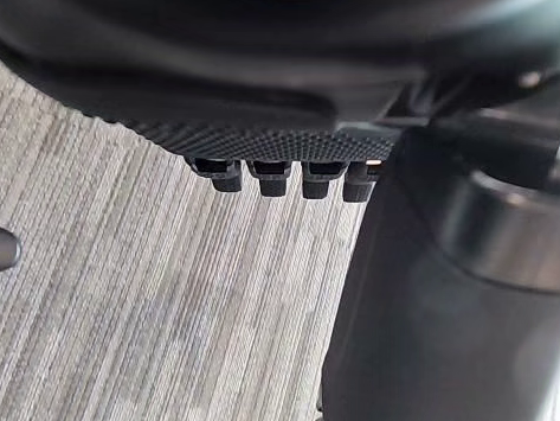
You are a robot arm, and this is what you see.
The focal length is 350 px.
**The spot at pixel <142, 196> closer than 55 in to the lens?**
yes

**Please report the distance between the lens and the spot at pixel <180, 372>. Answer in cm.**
57.6 cm

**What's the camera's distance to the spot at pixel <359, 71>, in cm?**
4.2 cm

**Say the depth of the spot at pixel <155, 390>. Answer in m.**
0.556 m

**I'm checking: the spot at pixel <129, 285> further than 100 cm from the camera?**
no

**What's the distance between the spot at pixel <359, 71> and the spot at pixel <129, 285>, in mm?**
592 mm

